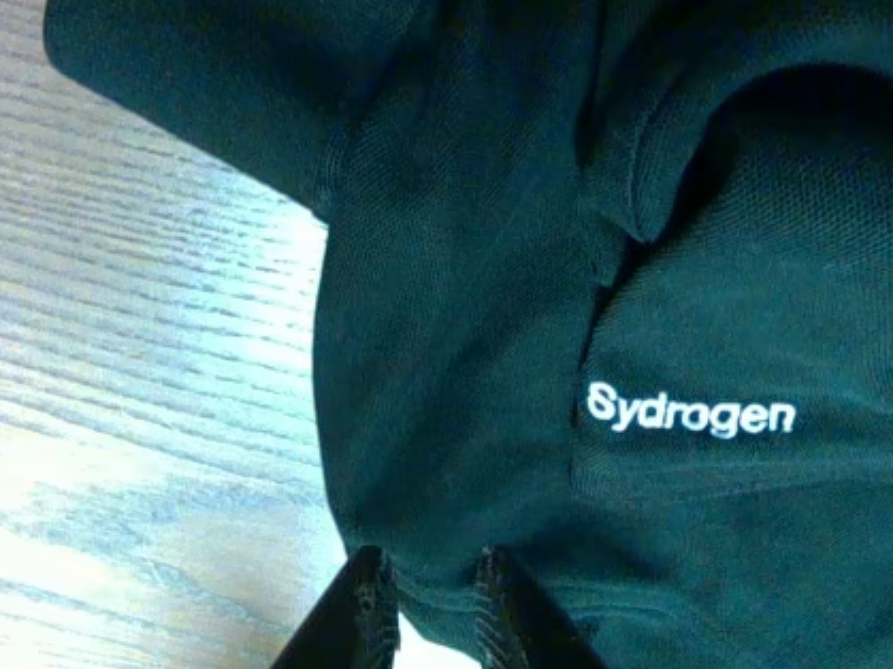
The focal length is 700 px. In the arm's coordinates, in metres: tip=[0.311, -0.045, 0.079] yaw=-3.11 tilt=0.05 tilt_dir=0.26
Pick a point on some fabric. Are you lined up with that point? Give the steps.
Fabric: pixel (702, 182)
Where the gripper would land: (448, 330)
Error right in the image ≈ 0.045 m
Error up in the image ≈ 0.043 m
Image right, in the arm's axes = (cos(yaw), sin(yaw)) = (cos(-3.11), sin(-3.11)) = (-1.000, -0.032)
Image up, in the arm's axes = (-sin(yaw), cos(yaw)) = (0.032, -1.000)
Move = error right × image right + error up × image up = 0.045 × (-1.000, -0.032) + 0.043 × (0.032, -1.000) = (-0.044, -0.044) m
Target = tip + move = (0.311, -0.045) + (-0.044, -0.044) = (0.267, -0.089) m
Distance to move = √((-0.044)² + (-0.044)²) = 0.062 m
Lined up (within 0.02 m)? 0.062 ≥ 0.02, so no
